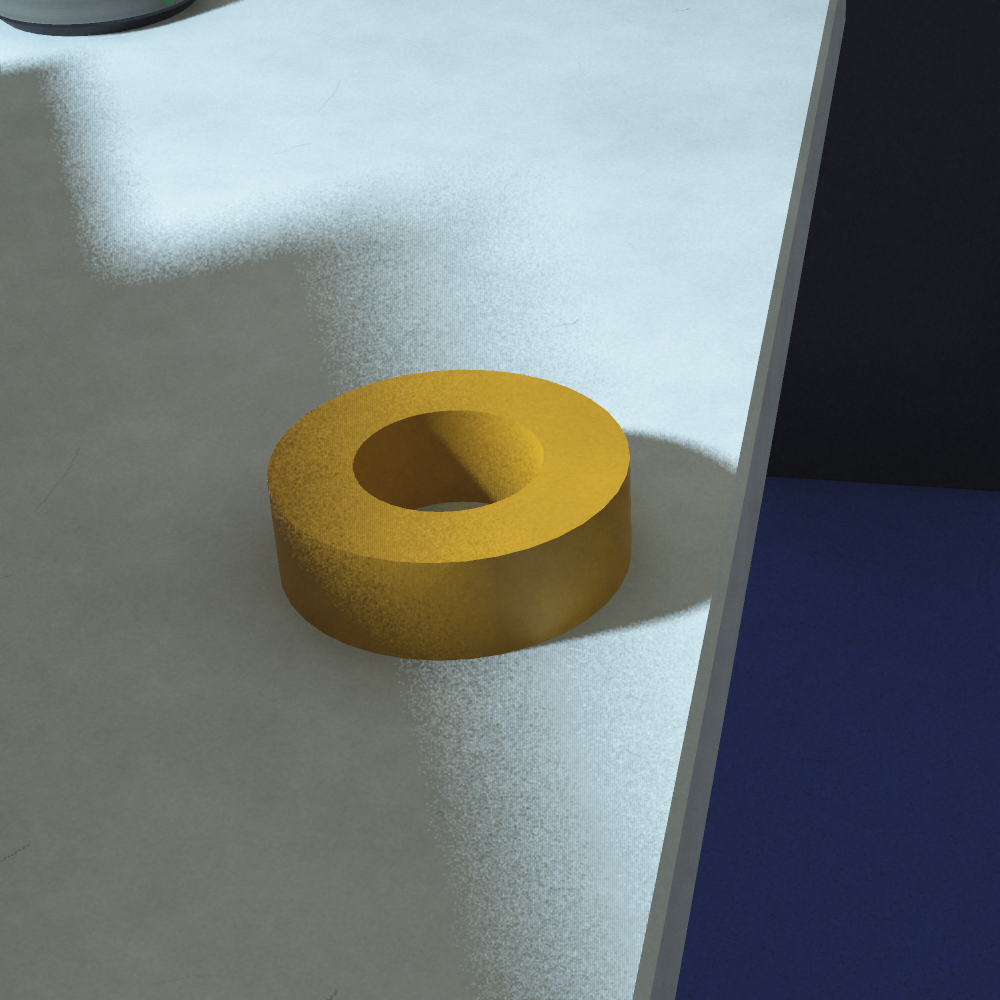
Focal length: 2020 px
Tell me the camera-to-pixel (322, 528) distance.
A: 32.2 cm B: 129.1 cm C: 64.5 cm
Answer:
A
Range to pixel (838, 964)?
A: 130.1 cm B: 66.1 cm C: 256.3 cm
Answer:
A
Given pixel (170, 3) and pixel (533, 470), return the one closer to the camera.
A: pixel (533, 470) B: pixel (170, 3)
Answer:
A
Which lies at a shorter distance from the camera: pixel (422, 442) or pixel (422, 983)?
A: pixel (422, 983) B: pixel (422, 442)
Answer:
A
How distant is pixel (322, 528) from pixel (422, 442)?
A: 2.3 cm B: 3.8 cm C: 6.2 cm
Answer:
B
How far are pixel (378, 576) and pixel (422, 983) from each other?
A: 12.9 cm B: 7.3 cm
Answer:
B
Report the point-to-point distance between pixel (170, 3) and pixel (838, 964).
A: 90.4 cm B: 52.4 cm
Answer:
A
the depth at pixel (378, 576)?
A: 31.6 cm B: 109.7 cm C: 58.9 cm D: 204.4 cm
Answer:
A
